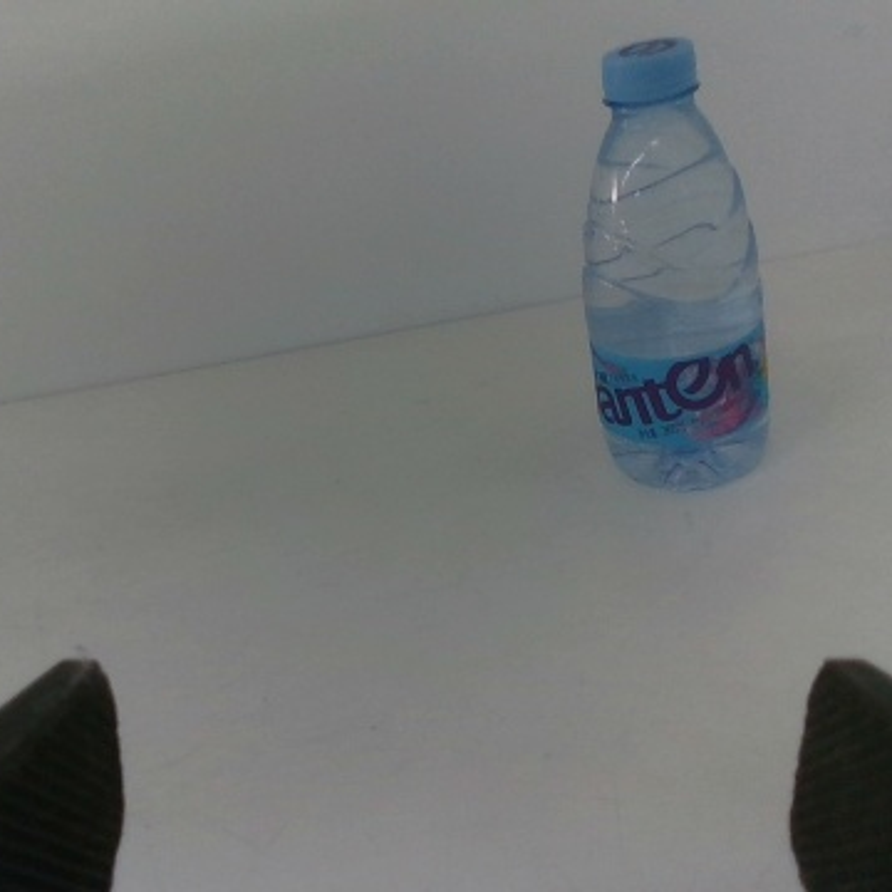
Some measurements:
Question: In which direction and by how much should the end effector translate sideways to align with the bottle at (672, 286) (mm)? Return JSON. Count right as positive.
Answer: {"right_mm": 88}

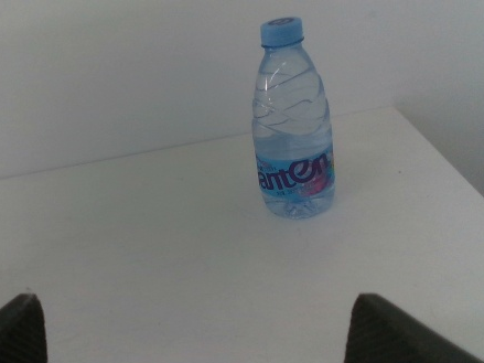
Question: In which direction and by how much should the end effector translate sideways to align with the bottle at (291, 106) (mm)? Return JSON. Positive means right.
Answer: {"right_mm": 87}

